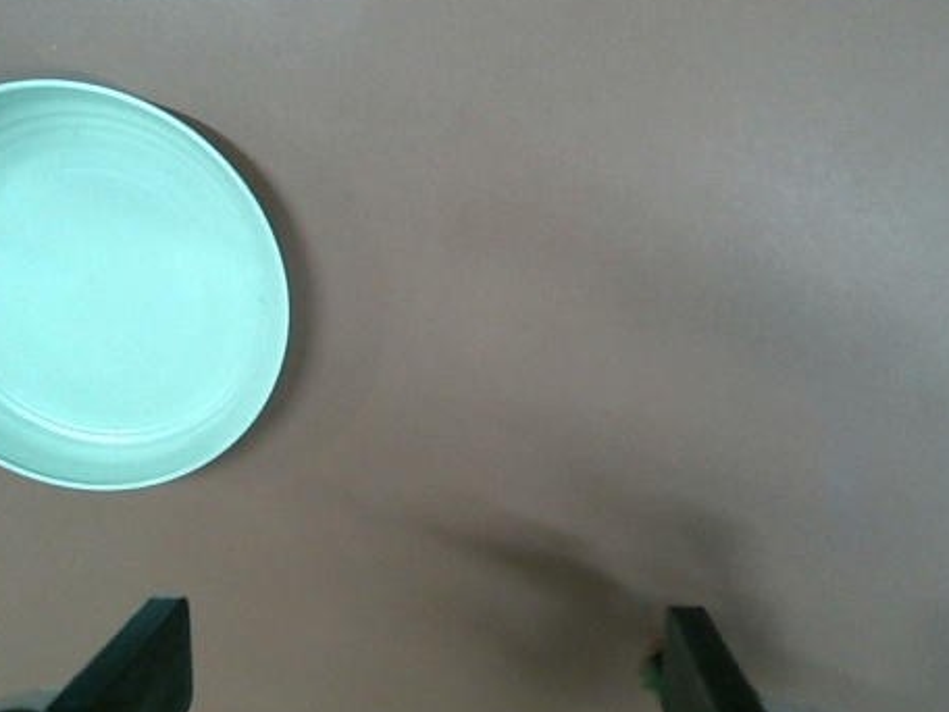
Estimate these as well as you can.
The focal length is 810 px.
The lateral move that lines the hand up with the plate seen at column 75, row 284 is 19.0 cm to the left.
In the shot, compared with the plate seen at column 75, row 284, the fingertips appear lower.
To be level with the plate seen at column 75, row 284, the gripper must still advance 24.1 cm.
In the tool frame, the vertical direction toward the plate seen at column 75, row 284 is up.
